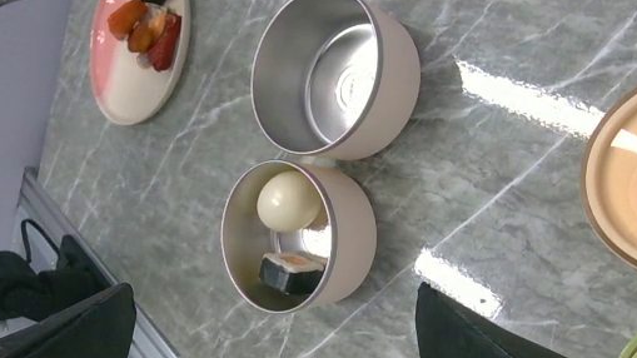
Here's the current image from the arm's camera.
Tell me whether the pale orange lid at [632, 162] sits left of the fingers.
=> No.
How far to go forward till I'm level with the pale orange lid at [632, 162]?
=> 12.1 centimeters.
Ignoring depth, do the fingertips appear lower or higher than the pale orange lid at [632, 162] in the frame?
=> Lower.
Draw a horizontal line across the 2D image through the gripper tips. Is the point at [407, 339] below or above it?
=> Below.
